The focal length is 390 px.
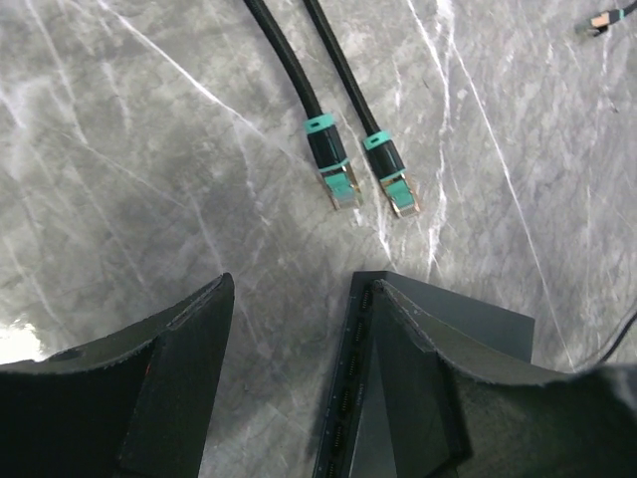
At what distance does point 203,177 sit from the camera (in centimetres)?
15.4

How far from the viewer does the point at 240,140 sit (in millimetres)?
162

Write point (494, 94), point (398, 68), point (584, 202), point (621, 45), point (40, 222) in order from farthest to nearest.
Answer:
point (621, 45)
point (584, 202)
point (494, 94)
point (398, 68)
point (40, 222)

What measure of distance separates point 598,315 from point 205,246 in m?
0.276

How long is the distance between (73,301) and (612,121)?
38.1 cm

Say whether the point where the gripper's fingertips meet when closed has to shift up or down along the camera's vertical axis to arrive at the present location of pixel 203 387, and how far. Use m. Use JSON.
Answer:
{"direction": "down", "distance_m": 0.026}

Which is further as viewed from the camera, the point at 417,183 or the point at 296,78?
the point at 417,183

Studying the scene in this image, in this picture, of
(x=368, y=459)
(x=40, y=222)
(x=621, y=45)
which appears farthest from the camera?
(x=621, y=45)

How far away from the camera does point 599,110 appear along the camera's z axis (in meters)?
0.299

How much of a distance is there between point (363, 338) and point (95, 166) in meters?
0.120

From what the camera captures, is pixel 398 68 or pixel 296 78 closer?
pixel 296 78

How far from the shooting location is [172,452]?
0.304 ft

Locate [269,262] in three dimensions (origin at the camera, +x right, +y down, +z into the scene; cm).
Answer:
(-2.0, 0.9, 16.3)

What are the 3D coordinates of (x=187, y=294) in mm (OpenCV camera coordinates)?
(-49, 20, 147)

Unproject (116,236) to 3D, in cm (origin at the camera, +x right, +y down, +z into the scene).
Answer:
(-7.1, -0.2, 13.8)

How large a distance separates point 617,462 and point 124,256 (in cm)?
14.2

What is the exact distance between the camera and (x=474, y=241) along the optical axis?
0.726ft

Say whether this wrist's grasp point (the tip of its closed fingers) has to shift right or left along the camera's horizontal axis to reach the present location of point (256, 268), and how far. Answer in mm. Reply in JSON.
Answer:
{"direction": "left", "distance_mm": 19}

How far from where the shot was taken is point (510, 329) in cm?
19.5

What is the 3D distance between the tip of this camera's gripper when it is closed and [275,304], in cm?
2.0

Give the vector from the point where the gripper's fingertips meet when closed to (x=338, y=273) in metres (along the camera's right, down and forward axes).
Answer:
(0.016, -0.003, 0.029)

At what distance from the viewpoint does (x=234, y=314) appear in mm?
155

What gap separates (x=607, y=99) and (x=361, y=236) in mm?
266

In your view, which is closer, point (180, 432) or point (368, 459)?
point (180, 432)

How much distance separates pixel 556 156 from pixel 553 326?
0.115 meters

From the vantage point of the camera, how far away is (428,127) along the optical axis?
213mm

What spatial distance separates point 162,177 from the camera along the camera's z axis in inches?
5.77
